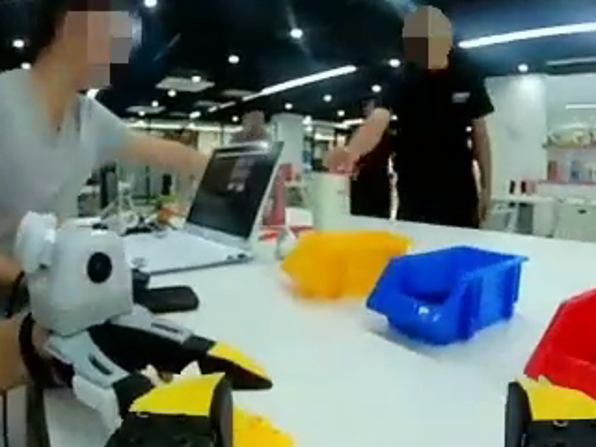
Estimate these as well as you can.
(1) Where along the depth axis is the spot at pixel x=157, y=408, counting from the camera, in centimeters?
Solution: 9.2 centimetres
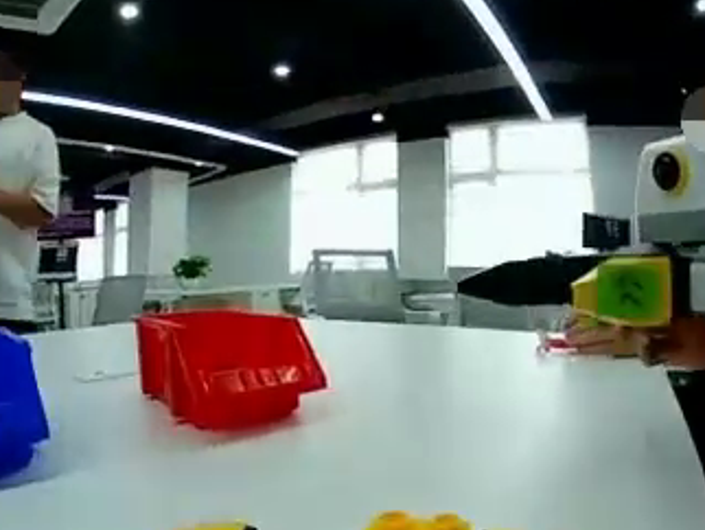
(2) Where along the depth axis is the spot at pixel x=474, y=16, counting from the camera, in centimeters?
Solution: 265.9 centimetres
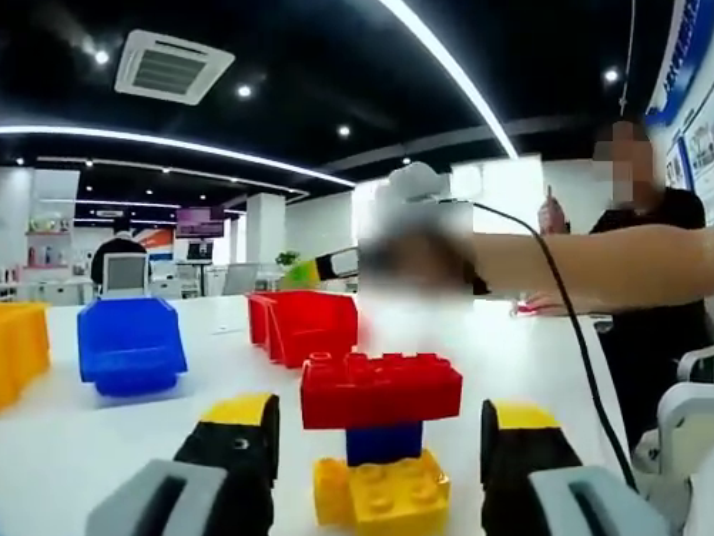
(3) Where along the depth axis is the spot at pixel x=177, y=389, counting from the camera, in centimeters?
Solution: 24.5 centimetres
